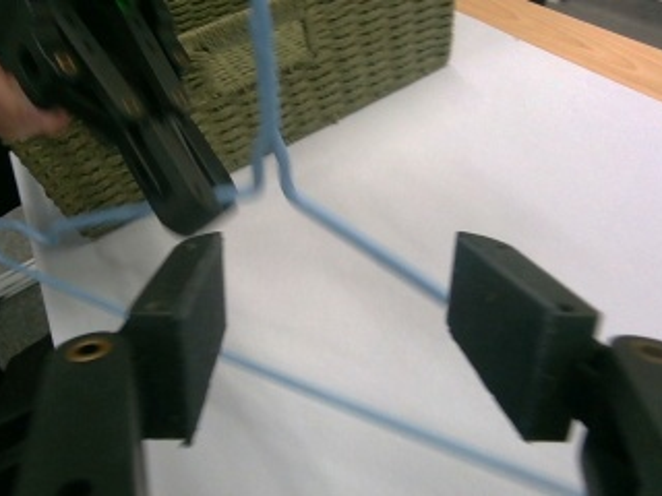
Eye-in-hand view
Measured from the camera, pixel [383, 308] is 29.4 cm away.
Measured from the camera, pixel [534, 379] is 7.8 cm away.
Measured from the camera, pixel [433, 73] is 43.9 cm away.
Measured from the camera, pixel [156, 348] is 7.0 cm away.
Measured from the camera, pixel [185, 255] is 9.2 cm away.
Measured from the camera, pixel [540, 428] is 8.0 cm away.
